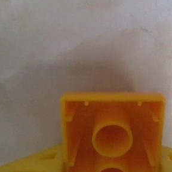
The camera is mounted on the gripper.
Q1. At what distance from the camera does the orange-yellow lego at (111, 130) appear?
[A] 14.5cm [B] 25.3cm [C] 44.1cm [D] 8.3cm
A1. [D] 8.3cm

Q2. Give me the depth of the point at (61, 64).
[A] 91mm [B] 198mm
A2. [A] 91mm

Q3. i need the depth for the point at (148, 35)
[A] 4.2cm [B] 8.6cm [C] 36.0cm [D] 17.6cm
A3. [B] 8.6cm

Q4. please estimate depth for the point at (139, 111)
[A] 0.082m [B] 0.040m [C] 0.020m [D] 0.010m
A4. [A] 0.082m

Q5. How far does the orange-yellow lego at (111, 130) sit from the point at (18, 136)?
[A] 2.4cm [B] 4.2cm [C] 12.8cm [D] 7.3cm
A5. [B] 4.2cm

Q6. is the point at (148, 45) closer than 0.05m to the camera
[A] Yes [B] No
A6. [B] No

